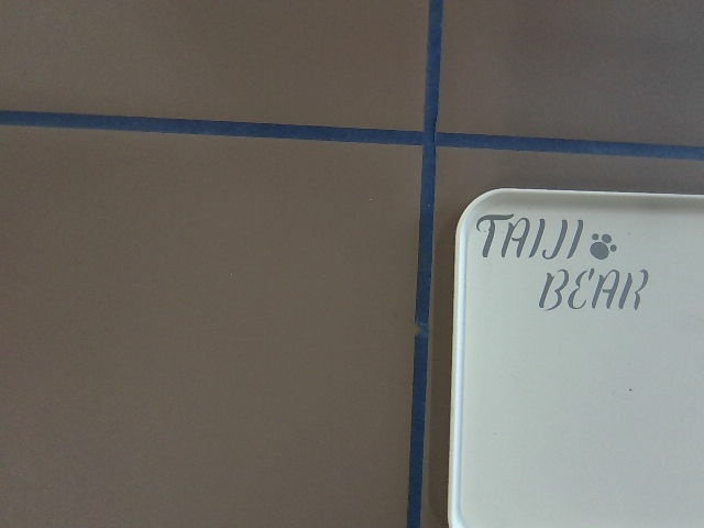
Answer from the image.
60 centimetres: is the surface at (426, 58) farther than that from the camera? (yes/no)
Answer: No.
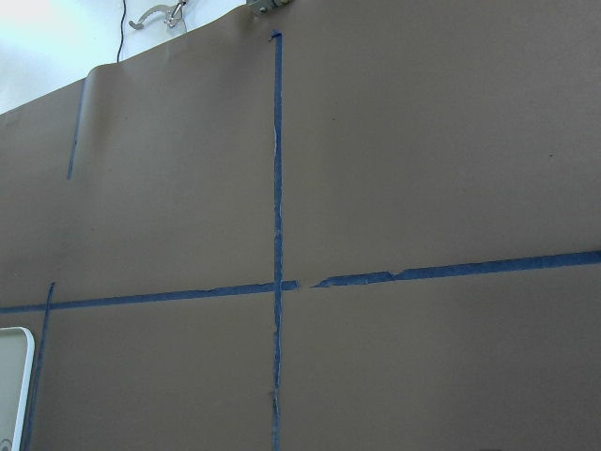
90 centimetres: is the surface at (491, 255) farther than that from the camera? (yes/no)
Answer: No.
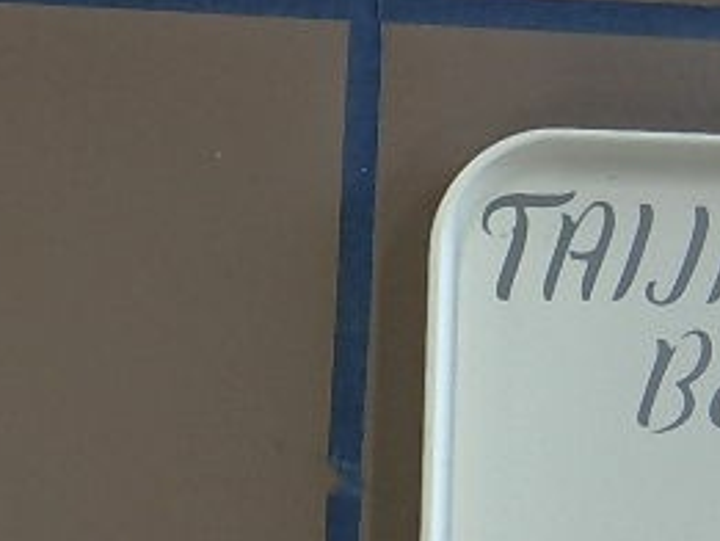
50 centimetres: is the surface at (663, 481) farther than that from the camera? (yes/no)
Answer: No.
